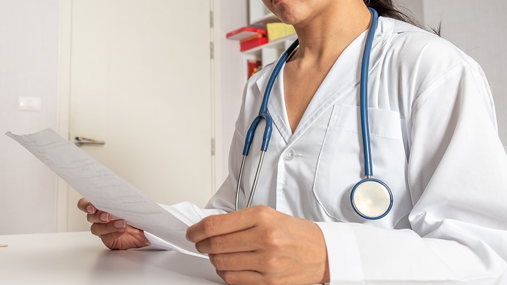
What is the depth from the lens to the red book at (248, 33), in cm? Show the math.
Opposite edges: (225, 37), (265, 29)
Actual size parallel to the image plane ≈ 29.3 cm
Size in pixels = √((265 - 225)² + (37 - 29)²) = 41 px
Focal length ≈ 540 px
Depth = focal length · actual size / size in pixels = 540 · 29.3 / 41 = 385.9 cm
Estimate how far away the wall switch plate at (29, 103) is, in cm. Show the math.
Opposite edges: (18, 103), (41, 104)
Actual size parallel to the image plane ≈ 13.8 cm
Size in pixels = √((41 - 18)² + (104 - 103)²) = 23 px
Depth = focal length · actual size / size in pixels = 540 · 13.8 / 23 = 324.0 cm
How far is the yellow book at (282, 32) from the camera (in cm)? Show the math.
Opposite edges: (267, 34), (294, 27)
Actual size parallel to the image plane ≈ 19.0 cm
Size in pixels = √((294 - 267)² + (34 - 27)²) = 28 px
Depth = focal length · actual size / size in pixels = 540 · 19.0 / 28 = 366.4 cm
